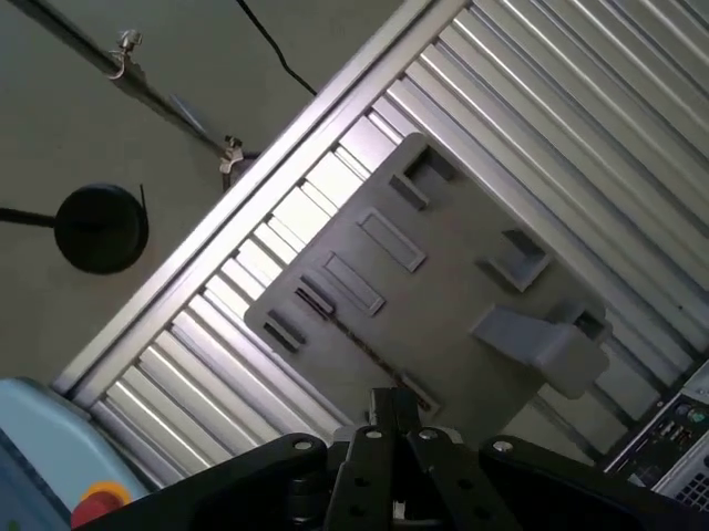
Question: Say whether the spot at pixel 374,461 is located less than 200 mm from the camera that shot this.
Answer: Yes

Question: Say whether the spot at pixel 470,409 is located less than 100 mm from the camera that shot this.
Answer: No

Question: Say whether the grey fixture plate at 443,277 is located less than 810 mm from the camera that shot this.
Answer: Yes

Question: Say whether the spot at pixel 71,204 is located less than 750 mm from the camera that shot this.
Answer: No

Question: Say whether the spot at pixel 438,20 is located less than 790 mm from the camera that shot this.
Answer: Yes

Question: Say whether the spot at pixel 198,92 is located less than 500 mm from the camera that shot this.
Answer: No

